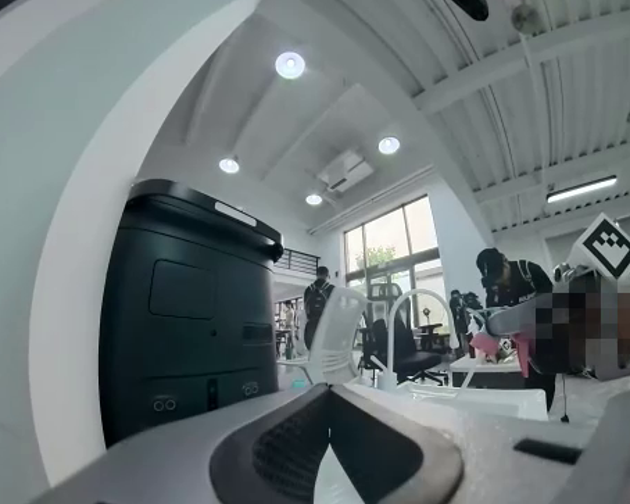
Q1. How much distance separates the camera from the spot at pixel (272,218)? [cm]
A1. 631cm.

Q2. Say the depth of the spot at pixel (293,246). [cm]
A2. 672cm.

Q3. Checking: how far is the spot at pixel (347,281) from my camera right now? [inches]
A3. 252in.

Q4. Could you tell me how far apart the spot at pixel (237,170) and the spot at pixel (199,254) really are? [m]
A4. 5.51m.

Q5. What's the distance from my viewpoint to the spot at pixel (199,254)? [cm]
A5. 48cm.

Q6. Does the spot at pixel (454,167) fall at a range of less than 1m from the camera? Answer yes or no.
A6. No.

